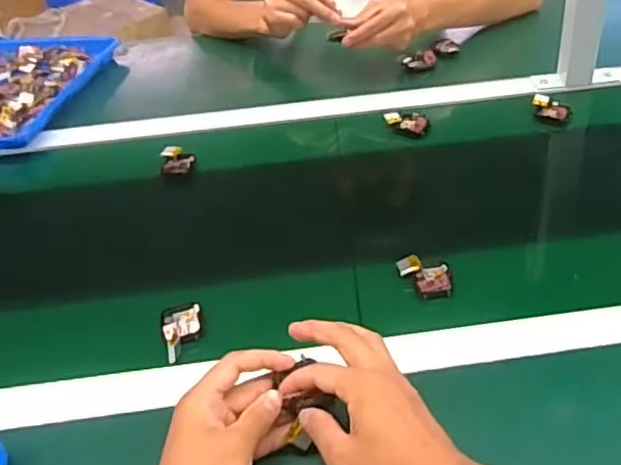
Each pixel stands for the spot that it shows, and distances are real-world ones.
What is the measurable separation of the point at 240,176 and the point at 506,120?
0.748 meters

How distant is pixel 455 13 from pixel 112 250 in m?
0.914

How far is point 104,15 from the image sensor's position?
240.1cm

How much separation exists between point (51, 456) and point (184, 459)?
15.3 centimetres

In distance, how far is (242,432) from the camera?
441mm

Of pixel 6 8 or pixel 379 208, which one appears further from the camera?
pixel 6 8

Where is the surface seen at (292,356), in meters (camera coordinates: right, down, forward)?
(-0.010, 0.091, 0.476)

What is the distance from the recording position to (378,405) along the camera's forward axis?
407mm

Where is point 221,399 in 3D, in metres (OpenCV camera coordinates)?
(-0.059, 0.117, 0.463)

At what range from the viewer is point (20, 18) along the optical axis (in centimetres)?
233.9

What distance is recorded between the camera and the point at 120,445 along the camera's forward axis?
1.863 feet

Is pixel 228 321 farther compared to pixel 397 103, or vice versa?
pixel 397 103

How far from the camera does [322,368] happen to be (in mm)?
447

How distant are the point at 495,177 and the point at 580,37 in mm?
564

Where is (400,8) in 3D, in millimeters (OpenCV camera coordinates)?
(128, -306, 848)

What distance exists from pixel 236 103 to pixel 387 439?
2.157 ft

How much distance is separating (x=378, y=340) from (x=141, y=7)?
89.45 inches

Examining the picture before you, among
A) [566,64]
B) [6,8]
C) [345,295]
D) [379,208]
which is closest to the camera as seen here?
[345,295]

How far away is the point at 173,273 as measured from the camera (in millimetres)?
1492

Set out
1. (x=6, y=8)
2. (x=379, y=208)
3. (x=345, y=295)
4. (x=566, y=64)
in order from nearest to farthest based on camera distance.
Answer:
(x=345, y=295)
(x=566, y=64)
(x=379, y=208)
(x=6, y=8)

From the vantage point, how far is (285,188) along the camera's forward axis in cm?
142.7

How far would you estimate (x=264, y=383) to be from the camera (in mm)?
478
